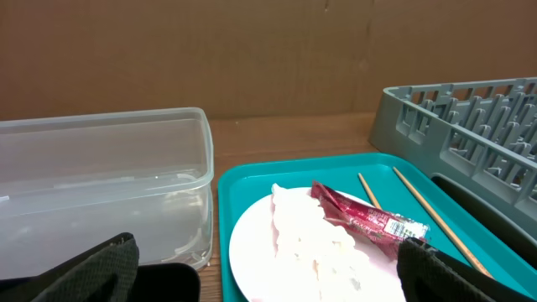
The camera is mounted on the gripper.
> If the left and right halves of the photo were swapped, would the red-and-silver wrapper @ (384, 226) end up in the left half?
Yes.
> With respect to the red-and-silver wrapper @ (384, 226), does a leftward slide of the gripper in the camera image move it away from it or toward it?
Away from it.
